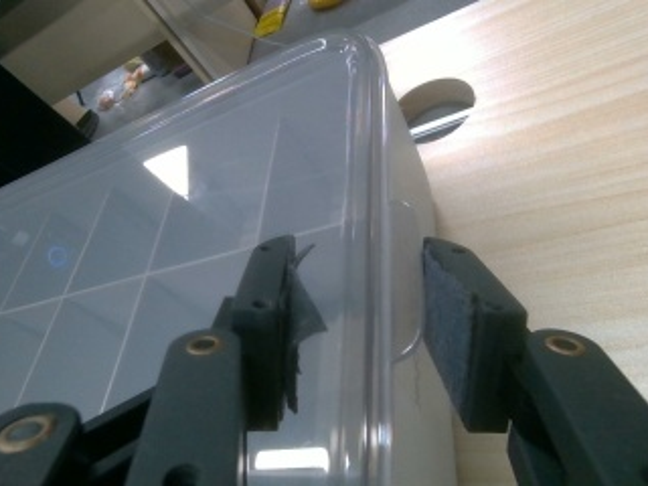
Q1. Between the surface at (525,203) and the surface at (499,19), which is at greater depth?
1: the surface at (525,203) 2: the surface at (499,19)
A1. 2

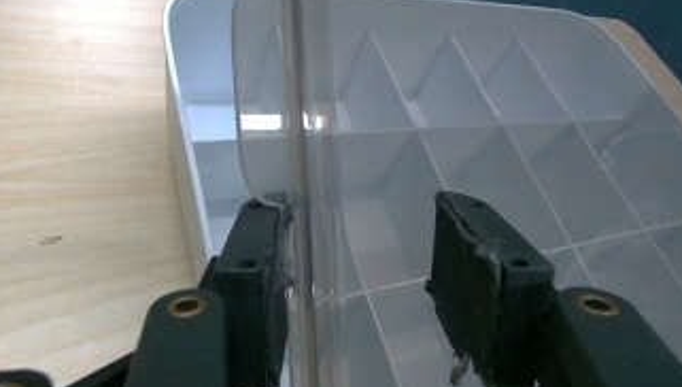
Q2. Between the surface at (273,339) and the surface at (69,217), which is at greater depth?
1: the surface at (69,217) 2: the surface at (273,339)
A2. 1

